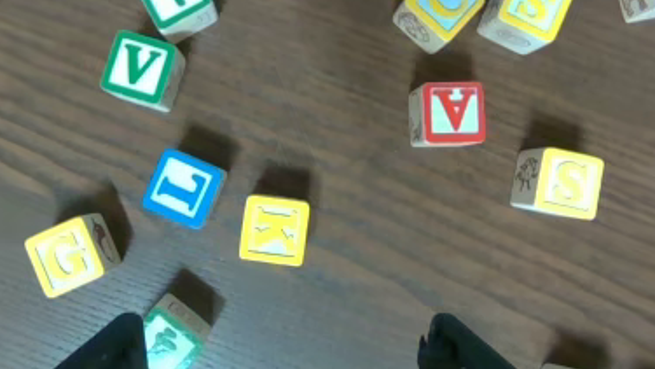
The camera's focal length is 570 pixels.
**How far away along the pointing direction is the yellow block at <278, 215> from the gripper fingertips? Measure in inches. Answer in JSON.**
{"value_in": 6.1}

**I need the approach-axis distance from the fingertips to the blue block at <184, 187>. Measure in inches. Answer in JSON.**
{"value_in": 6.3}

**Side offset from my fingertips to the blue block at <184, 187>? Measure in inches. Answer in JSON. Positive means right.**
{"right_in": -1.8}

